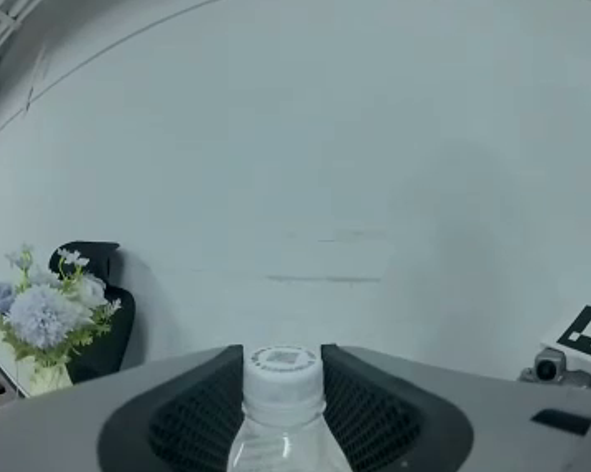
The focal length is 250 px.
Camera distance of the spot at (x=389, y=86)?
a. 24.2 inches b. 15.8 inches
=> a. 24.2 inches
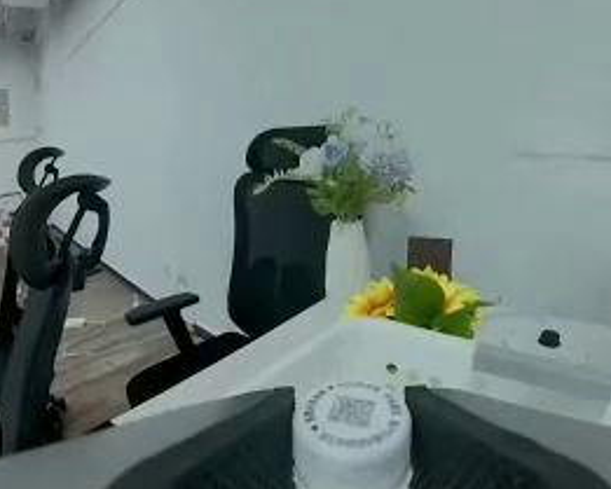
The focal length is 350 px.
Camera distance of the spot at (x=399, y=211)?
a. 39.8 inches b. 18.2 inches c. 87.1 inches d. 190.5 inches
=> a. 39.8 inches
